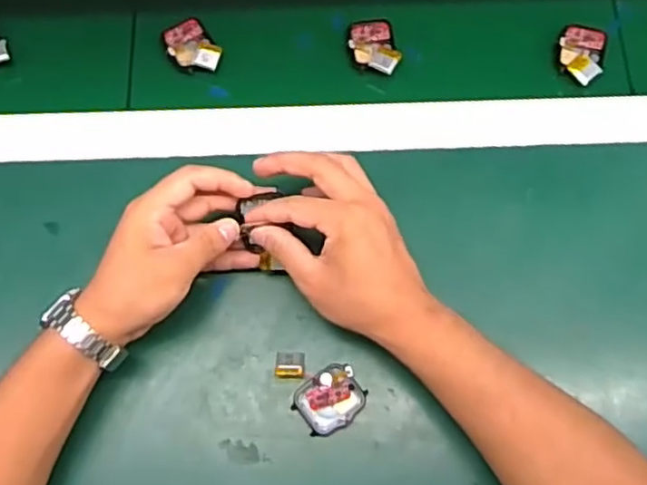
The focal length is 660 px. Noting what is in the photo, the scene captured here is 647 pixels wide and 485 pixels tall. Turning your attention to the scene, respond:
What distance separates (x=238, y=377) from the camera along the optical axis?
1.511ft

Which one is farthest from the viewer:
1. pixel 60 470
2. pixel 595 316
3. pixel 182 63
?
pixel 182 63

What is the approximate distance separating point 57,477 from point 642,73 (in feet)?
2.202

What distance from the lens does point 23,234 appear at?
1.663ft

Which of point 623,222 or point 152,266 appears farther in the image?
point 623,222

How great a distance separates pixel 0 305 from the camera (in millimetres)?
494

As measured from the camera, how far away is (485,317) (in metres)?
0.471

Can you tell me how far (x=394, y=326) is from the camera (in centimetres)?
41.0

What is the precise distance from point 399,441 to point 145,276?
8.05 inches

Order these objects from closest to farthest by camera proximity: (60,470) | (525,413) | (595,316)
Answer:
(525,413)
(60,470)
(595,316)

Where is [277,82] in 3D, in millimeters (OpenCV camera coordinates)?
(-38, -131, 541)

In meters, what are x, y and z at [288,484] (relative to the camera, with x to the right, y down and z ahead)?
(-0.024, 0.163, 0.437)

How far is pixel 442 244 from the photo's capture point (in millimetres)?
497

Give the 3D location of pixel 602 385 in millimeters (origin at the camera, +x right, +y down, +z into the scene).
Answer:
(194, 100, 457)

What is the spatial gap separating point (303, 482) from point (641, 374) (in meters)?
0.248

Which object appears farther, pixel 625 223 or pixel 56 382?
pixel 625 223

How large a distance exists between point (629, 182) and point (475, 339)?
19.5 cm

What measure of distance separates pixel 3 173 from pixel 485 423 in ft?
1.309

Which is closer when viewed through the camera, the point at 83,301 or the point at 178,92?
the point at 83,301

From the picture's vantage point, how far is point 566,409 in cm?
39.8

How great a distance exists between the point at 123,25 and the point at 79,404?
1.030 ft

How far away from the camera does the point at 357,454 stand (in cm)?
44.4

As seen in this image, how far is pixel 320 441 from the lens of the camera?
0.445 m
